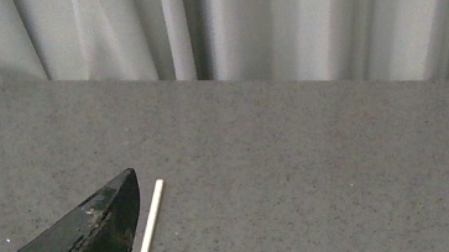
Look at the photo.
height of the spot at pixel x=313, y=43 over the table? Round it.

Roughly 5 centimeters

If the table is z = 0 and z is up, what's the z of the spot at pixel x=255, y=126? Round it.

Roughly 0 centimeters

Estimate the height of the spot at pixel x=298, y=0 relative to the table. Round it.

Roughly 11 centimeters

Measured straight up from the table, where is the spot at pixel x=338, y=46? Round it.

Roughly 5 centimeters

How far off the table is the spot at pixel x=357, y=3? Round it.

Roughly 10 centimeters

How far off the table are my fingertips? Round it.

Roughly 29 centimeters

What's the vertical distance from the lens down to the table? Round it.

Roughly 36 centimeters

